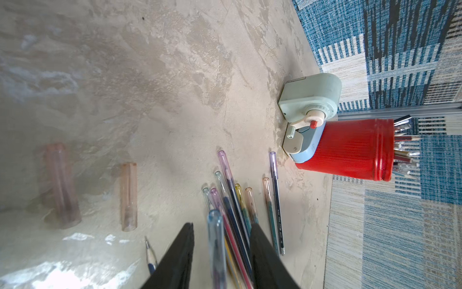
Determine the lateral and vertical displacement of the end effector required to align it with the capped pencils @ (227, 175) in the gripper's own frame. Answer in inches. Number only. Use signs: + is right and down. 0.2, 1.4
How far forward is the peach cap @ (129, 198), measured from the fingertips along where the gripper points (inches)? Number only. 1.2
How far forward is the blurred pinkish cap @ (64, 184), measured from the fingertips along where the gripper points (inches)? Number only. 0.6
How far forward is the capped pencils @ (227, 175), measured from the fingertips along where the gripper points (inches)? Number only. 3.7
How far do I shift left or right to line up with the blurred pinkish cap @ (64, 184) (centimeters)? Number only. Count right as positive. -9.8
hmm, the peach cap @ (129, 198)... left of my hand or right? left
